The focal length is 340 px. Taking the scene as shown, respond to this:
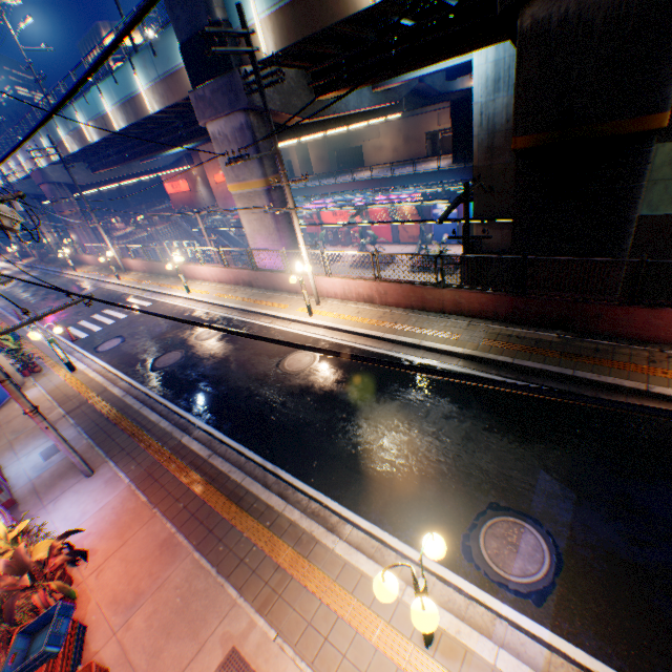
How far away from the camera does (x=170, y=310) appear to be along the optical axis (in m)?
19.0

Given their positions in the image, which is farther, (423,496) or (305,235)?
(305,235)

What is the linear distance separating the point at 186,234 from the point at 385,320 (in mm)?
43306

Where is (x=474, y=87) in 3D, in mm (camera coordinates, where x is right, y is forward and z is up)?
(7031, 17109, 12645)

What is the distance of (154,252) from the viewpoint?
154 ft

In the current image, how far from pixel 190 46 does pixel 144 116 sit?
7.70 metres

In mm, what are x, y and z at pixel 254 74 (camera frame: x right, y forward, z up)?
(-2588, 10688, 8333)

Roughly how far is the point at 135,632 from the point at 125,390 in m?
8.90

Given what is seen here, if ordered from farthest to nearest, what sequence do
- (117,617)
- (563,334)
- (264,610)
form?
(563,334) > (117,617) > (264,610)

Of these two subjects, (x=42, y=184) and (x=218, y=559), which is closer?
(x=218, y=559)

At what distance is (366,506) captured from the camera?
22.5 ft

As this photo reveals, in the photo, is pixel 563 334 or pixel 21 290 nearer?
pixel 563 334

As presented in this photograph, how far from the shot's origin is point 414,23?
12680 millimetres

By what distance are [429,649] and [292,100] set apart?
19237 mm

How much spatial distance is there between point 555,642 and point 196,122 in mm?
28703

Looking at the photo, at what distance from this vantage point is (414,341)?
11031mm

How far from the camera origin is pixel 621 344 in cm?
891

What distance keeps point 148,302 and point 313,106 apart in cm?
1473

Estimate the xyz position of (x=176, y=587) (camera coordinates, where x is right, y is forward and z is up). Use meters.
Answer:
(-2.89, 6.09, -4.56)

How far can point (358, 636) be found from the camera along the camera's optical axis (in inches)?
195

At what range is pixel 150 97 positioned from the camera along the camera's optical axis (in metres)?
18.8

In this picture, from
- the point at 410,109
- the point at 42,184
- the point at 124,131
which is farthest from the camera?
the point at 42,184

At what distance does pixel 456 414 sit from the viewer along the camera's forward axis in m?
8.38
